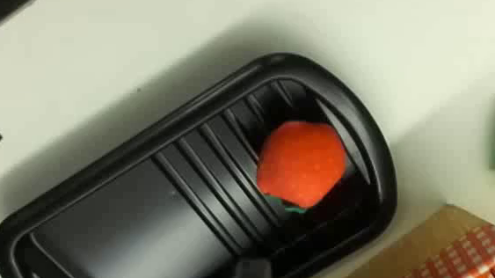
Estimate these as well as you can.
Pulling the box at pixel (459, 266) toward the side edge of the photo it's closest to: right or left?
right
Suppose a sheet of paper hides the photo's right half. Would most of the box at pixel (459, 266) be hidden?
yes
